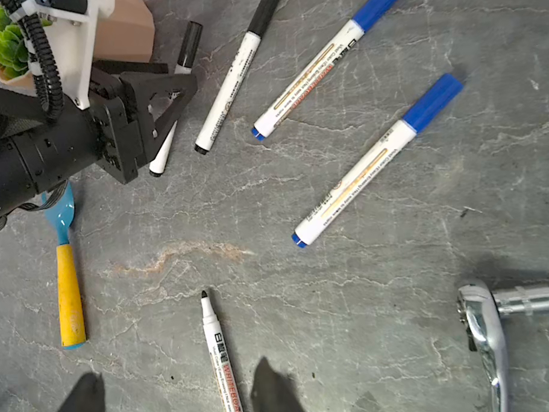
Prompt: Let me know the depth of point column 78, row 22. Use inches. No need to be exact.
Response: 9

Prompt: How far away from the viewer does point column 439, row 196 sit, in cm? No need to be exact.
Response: 28

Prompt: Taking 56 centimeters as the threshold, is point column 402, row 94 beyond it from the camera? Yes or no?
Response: No

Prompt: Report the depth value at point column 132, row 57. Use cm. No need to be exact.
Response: 36

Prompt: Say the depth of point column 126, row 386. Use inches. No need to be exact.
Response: 15

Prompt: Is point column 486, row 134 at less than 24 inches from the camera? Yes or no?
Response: Yes

